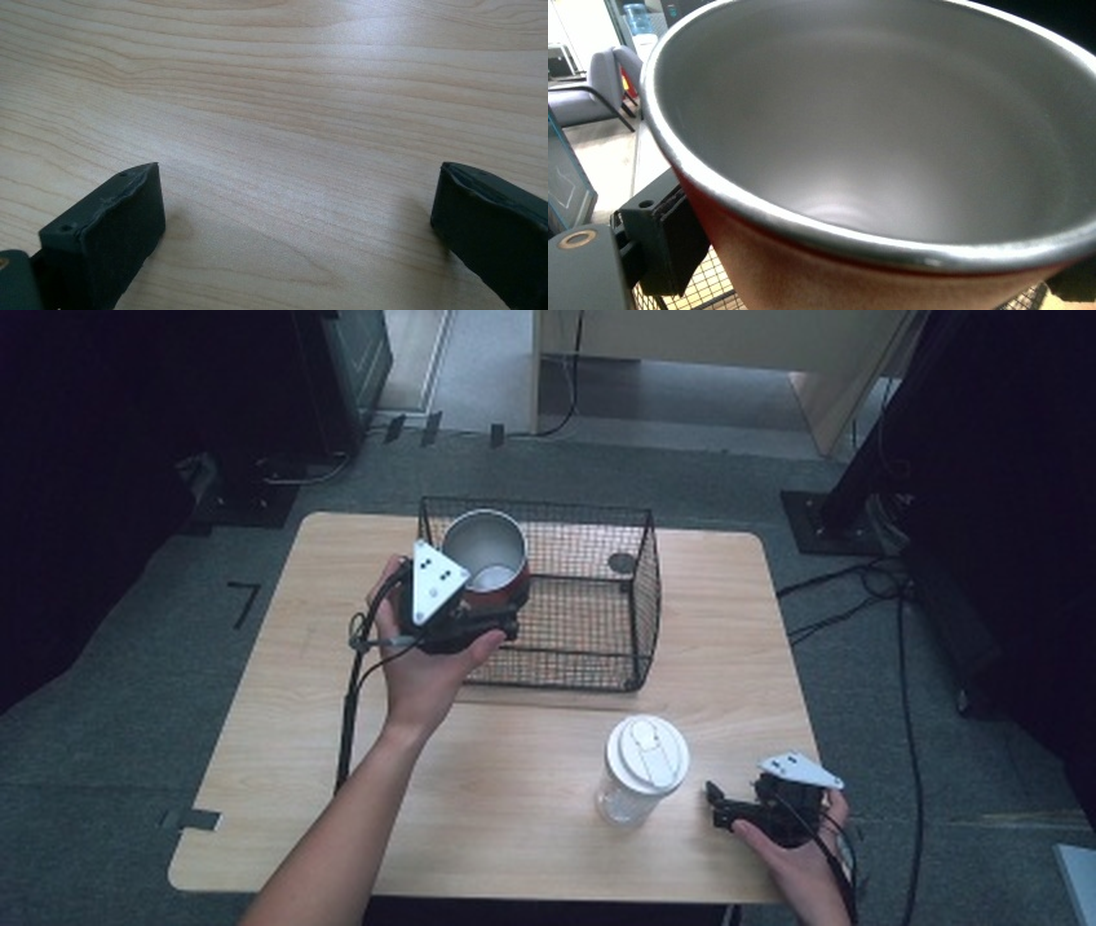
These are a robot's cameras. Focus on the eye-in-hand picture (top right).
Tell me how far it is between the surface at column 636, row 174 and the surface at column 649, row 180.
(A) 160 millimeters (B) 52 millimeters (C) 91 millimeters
A
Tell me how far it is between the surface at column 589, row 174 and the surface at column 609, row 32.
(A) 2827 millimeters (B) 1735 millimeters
A
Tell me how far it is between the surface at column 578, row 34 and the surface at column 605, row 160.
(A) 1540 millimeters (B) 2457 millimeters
B
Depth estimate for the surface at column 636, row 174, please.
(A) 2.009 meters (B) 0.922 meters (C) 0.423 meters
A
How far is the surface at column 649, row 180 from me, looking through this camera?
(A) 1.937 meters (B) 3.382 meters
A
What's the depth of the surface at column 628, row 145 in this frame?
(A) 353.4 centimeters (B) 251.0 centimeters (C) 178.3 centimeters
B
